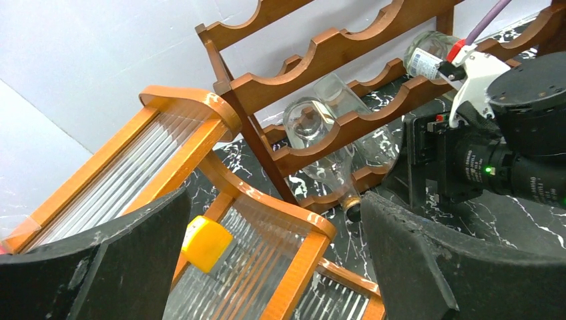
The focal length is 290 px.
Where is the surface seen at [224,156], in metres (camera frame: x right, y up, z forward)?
(-0.119, 0.014, 0.647)

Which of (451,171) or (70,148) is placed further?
(70,148)

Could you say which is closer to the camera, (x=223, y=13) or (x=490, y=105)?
(x=490, y=105)

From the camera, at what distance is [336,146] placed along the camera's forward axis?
0.369 meters

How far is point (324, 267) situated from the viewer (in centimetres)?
35.8

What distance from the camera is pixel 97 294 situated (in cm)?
7.6

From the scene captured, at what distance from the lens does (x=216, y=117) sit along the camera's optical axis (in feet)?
0.619

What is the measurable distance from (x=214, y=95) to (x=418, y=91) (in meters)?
0.272

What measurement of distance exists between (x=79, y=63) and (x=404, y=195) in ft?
1.930

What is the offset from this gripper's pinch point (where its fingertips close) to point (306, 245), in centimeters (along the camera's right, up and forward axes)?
(2.8, -5.6, 11.0)

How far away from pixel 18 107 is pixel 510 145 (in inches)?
29.05

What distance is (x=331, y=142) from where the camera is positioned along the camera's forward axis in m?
0.362

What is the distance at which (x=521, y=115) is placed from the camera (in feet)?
0.623

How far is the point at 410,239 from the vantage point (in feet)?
0.310

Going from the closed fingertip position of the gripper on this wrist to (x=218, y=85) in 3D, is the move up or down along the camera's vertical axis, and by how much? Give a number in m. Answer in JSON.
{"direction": "up", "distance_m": 0.093}

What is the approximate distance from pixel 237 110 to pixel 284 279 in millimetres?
165

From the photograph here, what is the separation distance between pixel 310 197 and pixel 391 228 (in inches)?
13.01

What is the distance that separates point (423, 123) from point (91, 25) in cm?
54.1

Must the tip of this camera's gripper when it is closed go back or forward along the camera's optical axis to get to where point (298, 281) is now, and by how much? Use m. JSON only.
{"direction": "forward", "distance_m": 0.091}

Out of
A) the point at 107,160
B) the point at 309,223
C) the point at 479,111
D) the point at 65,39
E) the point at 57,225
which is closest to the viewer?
the point at 57,225

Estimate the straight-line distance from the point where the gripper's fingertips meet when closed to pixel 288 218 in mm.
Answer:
127

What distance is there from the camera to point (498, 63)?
267 mm

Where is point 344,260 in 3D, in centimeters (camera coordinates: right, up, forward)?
(9.2, -13.5, 39.9)

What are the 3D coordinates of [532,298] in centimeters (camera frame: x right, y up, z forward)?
(4.6, -2.5, 5.2)

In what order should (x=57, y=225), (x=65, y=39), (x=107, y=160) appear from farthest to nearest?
(x=65, y=39) > (x=107, y=160) > (x=57, y=225)

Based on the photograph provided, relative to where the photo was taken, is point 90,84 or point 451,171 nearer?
point 451,171

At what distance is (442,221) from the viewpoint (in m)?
0.383
